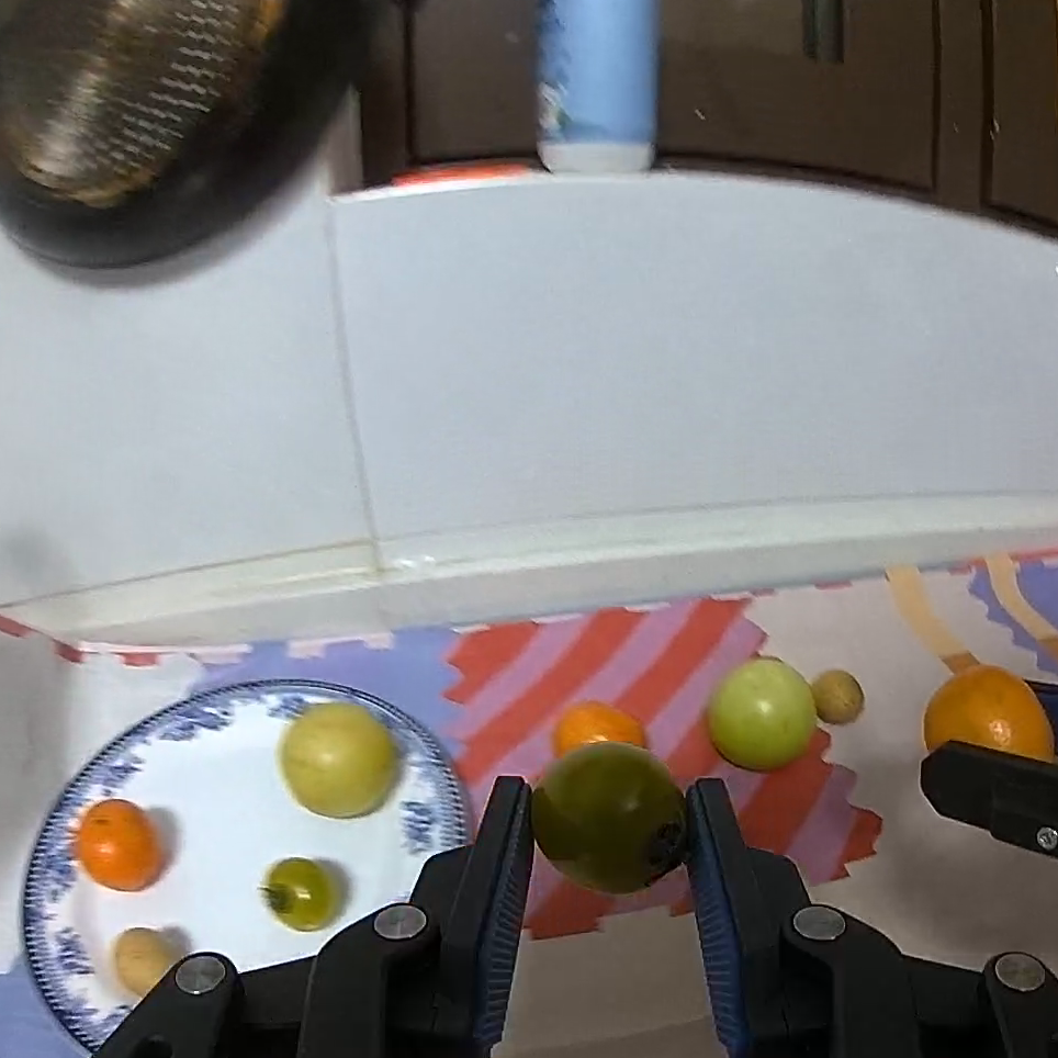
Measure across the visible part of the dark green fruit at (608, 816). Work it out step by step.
Physical size ≈ 2.7 cm
Opposite edges: (591, 889), (627, 741)
Apparent size = √((627 - 591)² + (889 - 741)²) = 152 px
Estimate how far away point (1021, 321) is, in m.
0.342
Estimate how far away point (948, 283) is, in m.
0.322
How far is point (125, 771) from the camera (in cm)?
27.5
